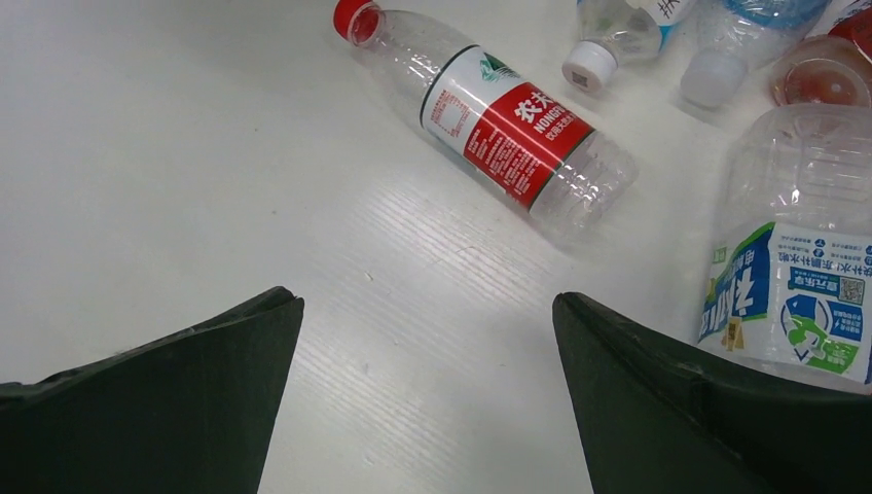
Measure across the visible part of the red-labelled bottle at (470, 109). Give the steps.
Actual span ≈ 5.9 cm
Endpoints: (443, 143), (506, 65)
Span in the image = √((506 − 443)² + (143 − 65)²) = 100 px
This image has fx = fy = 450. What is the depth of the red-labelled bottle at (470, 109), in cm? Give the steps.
Distance = focal length × actual span / span in the image = 450 × 5.9 / 100 = 26.6 cm
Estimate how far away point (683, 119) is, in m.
0.296
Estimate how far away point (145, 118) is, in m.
0.367
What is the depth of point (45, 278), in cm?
35.9
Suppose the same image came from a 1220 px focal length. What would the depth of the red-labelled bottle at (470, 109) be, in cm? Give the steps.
Distance = focal length × actual span / span in the image = 1220 × 5.9 / 100 = 72.0 cm
